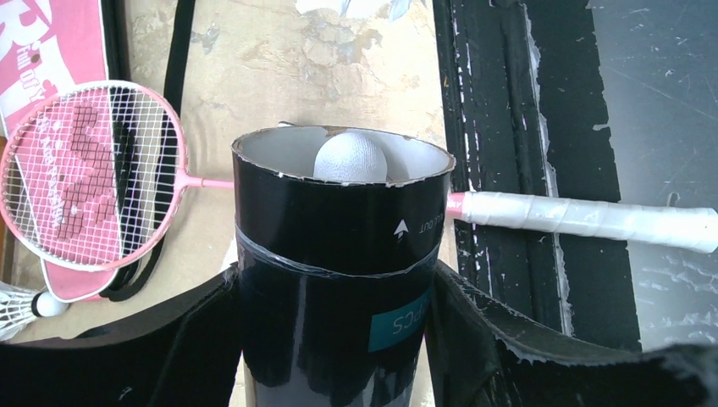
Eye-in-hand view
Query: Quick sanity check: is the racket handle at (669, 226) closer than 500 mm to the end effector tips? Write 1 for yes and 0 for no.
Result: 1
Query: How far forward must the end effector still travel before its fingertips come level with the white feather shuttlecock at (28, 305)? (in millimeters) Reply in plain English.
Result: Counting only the direction the gripper points, the white feather shuttlecock at (28, 305) is ahead of the jaw tips by 95 mm.
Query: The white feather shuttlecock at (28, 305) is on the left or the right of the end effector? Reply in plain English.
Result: The lateral correction needed for the white feather shuttlecock at (28, 305) is to the left.
